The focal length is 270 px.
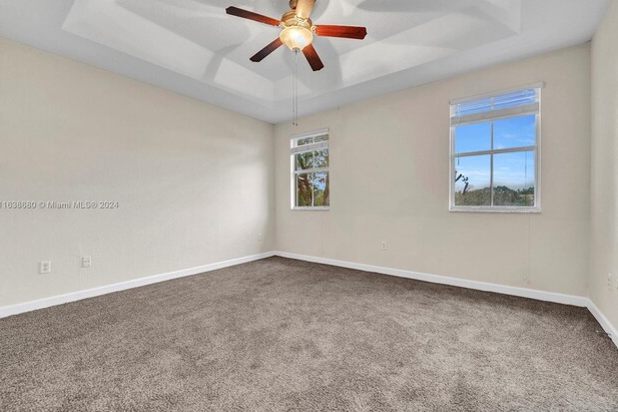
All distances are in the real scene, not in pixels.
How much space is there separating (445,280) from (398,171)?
1649 mm

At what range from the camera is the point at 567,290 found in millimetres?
2936

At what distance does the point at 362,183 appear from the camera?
14.7 feet

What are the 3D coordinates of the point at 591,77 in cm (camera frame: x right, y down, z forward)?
(288, -131, 276)

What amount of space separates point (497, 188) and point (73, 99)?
5174 mm

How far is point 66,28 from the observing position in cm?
260

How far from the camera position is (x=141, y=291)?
3481mm

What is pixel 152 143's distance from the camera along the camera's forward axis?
3.87m

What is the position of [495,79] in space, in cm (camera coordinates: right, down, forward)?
(227, -154, 331)

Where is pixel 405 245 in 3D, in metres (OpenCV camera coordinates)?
(1.43, 0.58, 4.05)

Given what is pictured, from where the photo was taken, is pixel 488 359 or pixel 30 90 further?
pixel 30 90

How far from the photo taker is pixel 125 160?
361 centimetres

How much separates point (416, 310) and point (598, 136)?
7.84ft

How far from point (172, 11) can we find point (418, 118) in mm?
3244

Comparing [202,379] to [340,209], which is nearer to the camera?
[202,379]

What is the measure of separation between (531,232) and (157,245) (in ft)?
15.7

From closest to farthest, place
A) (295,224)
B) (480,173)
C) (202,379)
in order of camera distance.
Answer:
1. (202,379)
2. (480,173)
3. (295,224)

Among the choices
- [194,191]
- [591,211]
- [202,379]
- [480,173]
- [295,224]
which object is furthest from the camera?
[295,224]

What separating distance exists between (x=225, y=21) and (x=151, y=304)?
3.22m

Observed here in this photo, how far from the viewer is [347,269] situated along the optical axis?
4.55 meters

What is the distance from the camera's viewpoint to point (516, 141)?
322 cm

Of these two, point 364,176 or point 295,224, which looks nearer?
point 364,176

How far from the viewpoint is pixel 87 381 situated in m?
1.71
